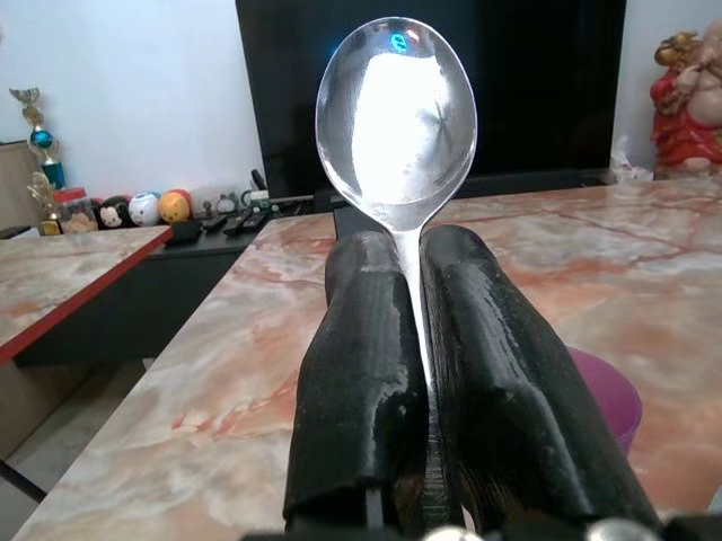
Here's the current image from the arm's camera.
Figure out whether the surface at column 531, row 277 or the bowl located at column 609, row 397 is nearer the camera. the bowl located at column 609, row 397
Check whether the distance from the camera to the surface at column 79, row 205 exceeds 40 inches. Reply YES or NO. YES
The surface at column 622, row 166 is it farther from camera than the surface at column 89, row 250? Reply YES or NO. YES
